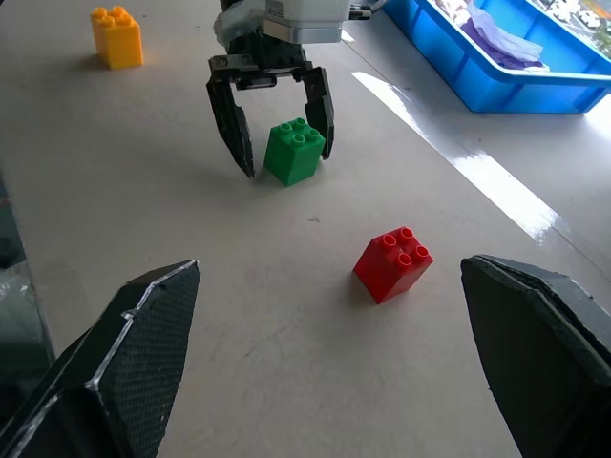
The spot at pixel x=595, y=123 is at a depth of 0.48 meters.
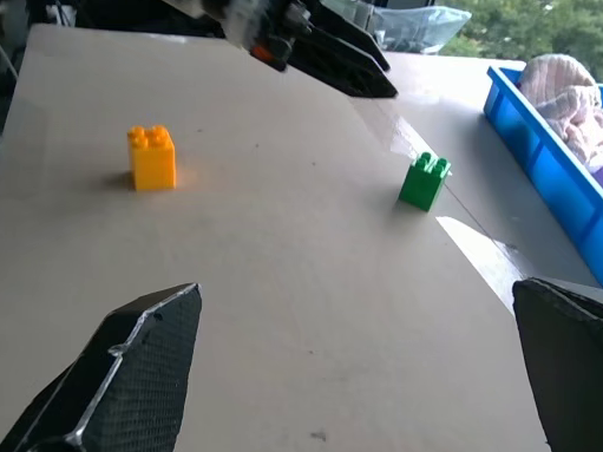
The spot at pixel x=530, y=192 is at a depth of 0.45 meters.
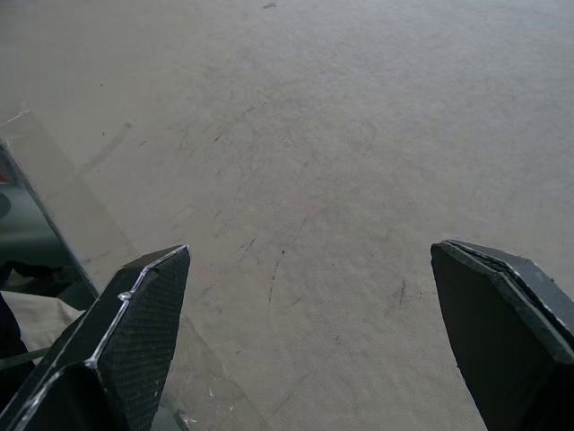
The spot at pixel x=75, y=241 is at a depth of 0.16 meters.
